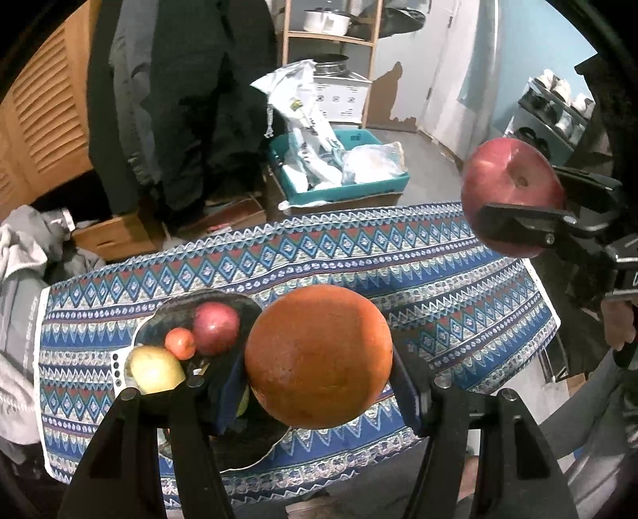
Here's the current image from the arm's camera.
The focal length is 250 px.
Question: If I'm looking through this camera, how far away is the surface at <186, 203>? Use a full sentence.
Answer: The z-distance from the camera to the surface at <186, 203> is 50.7 cm.

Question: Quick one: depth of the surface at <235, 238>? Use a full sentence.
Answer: Relative to the camera, the surface at <235, 238> sits at a depth of 40.1 cm.

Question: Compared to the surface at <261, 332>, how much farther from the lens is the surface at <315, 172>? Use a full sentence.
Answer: Along the optical axis, the surface at <315, 172> is offset behind the surface at <261, 332> by 50.0 cm.

